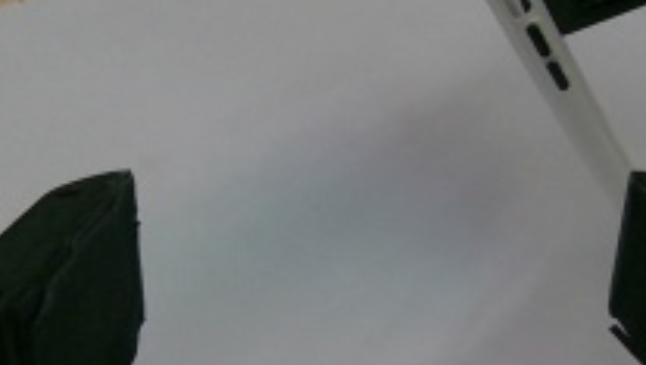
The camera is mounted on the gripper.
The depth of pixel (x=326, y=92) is 378 millimetres.
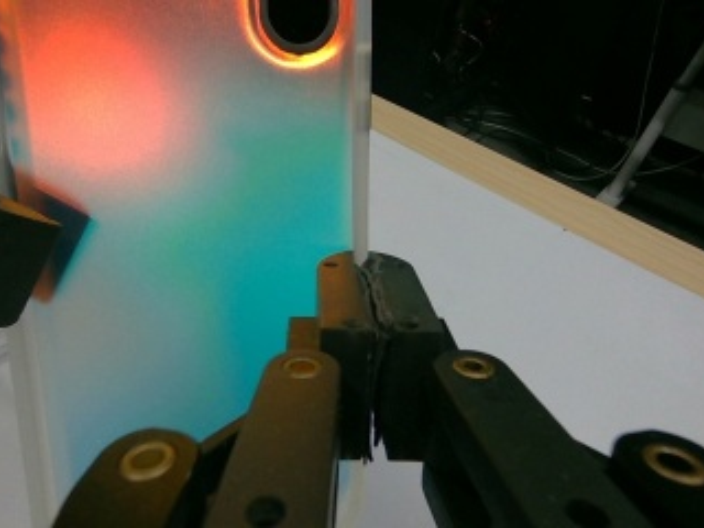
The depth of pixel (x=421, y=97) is 1757 millimetres.
